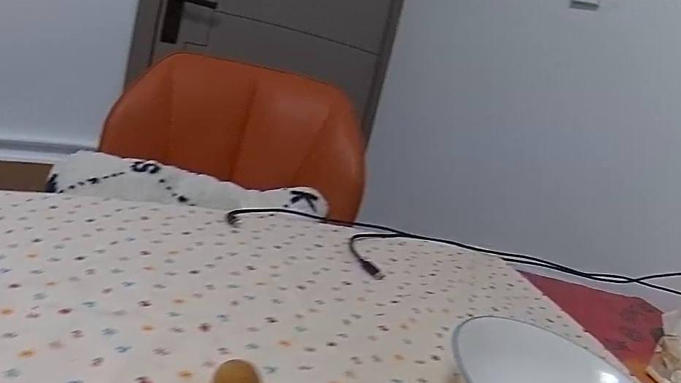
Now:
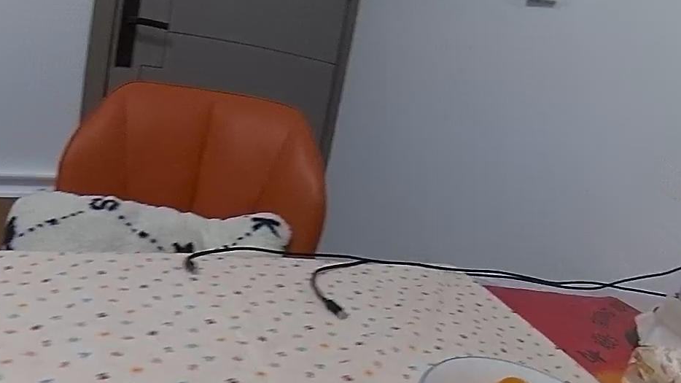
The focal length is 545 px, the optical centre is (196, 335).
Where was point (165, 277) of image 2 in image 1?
[208, 227]
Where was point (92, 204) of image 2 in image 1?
[133, 167]
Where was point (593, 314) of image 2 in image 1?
[621, 309]
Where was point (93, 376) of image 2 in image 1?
[135, 303]
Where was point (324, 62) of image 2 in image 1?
[367, 52]
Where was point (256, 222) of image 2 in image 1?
[294, 195]
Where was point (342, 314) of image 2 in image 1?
[378, 275]
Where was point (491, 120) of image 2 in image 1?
[530, 118]
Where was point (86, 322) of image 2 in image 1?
[129, 257]
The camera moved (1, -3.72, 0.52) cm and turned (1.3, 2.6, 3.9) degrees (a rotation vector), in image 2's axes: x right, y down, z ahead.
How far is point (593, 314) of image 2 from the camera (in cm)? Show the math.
In image 1: (621, 309)
Lens distortion: too large to triangulate
Depth by eye ~ 67.4 cm
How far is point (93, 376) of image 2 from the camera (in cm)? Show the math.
In image 1: (135, 303)
Lens distortion: small
Corrected for the turn = (135, 303) rotated by (-1.3, -2.6, -3.9) degrees = (108, 320)
Shift in y = 320 - 376 = -56 px
Pixels from centre = 320 - 335 = -15 px
Depth = (focal length * move down - pixels from centre * move ahead) / shift = (545 * (-3.72) - (-15) * 0.52) / (-56) = (-2027.4 - (-7.8)) / (-56) = -2019.6 / (-56) = 36.1 cm
